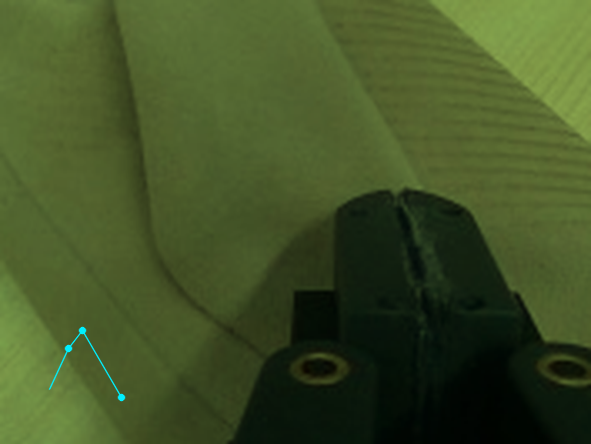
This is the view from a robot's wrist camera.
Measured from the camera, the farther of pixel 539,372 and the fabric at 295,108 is the fabric at 295,108.
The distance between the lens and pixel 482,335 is 0.078 m.
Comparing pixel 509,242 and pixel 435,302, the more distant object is pixel 509,242.
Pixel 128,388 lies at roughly 0.094 m from the camera.
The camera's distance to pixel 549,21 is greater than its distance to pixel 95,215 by 0.033 m.
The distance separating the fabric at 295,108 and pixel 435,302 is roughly 0.044 m.
